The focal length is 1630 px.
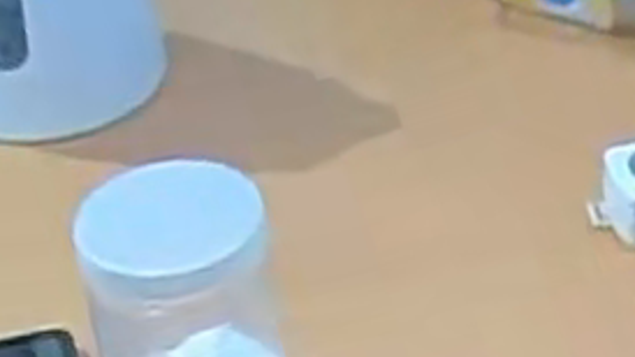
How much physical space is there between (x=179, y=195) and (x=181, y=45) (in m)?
0.367

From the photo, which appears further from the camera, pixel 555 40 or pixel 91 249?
pixel 555 40

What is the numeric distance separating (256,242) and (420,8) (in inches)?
16.11

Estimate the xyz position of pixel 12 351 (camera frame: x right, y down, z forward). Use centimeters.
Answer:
(-15.8, 9.0, 86.4)

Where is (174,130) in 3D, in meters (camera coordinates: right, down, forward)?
(-0.096, -0.032, 1.111)

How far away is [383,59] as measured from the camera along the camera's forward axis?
3.642 feet

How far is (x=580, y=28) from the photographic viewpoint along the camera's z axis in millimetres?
1112

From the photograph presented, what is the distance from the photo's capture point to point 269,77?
112.6cm

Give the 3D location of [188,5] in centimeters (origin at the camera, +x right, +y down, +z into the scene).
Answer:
(-9.1, -12.2, 116.3)

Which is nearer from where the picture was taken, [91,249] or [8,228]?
[91,249]

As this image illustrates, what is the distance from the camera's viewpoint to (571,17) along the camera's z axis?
3.647ft

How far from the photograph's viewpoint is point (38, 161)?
3.597 ft

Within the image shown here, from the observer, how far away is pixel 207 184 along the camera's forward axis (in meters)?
0.798

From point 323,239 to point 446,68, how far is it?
19.3 centimetres

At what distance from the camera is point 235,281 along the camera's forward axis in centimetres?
77.3

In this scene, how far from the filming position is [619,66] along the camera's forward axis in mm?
1127

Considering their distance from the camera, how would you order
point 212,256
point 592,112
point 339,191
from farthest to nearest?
point 592,112 > point 339,191 > point 212,256

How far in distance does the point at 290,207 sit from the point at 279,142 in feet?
0.419

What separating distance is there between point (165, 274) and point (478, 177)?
1.098 feet

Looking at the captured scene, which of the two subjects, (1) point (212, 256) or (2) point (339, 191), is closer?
(1) point (212, 256)

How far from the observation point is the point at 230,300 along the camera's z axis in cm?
78.7

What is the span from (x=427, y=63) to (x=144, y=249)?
0.389 m

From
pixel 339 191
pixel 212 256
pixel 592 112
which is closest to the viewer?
pixel 212 256
